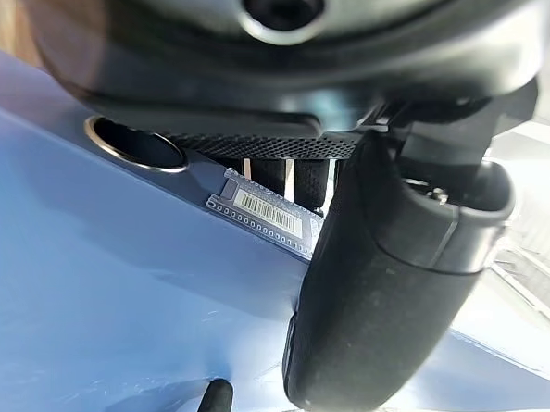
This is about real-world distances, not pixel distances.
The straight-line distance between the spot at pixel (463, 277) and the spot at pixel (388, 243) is 0.019 m.
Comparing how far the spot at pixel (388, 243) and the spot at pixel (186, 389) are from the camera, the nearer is the spot at pixel (388, 243).
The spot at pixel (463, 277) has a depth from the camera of 0.060 m.
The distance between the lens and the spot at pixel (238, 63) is 0.054 m.
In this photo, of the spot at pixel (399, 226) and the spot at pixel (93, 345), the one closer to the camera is the spot at pixel (399, 226).
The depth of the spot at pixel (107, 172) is 0.093 m.
